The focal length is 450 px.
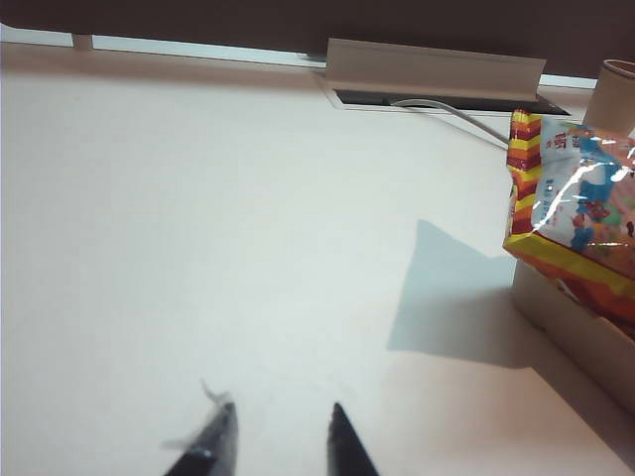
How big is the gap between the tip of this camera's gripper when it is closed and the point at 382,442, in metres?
0.146

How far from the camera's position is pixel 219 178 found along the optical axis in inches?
15.46

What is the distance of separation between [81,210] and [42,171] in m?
0.067

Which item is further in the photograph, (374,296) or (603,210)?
(374,296)

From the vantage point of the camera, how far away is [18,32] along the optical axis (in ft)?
1.878

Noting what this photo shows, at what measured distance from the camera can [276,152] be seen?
44.9 centimetres

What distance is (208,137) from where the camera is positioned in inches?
17.71

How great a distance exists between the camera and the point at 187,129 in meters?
0.457

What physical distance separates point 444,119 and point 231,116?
0.282 meters

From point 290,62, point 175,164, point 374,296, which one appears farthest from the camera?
point 290,62

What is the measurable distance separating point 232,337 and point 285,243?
96 mm

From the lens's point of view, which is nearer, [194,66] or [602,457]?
[602,457]

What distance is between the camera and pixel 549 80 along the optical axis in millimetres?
806

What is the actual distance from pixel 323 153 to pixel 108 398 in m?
0.313

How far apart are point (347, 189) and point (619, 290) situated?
233 mm

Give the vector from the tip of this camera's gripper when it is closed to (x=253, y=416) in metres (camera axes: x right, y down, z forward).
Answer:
(-0.026, 0.049, 0.127)

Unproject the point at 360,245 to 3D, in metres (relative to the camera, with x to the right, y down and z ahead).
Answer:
(0.027, 0.005, 0.347)

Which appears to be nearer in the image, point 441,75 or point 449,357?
point 449,357

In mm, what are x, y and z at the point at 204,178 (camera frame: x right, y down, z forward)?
(-105, -52, 389)

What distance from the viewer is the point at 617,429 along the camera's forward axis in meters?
0.248

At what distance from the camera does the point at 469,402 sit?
0.249 m

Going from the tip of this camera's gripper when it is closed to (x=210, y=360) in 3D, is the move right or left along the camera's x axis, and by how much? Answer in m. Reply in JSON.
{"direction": "left", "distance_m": 0.053}

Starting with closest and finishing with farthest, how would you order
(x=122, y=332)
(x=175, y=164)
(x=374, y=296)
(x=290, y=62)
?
(x=122, y=332), (x=374, y=296), (x=175, y=164), (x=290, y=62)

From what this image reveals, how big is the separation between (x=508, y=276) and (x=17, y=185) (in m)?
0.377

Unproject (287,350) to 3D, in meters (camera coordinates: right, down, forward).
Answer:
(-0.022, 0.064, 0.257)

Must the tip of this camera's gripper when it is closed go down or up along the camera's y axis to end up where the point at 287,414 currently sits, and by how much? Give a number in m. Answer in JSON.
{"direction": "down", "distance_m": 0.050}

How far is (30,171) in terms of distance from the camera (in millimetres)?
357
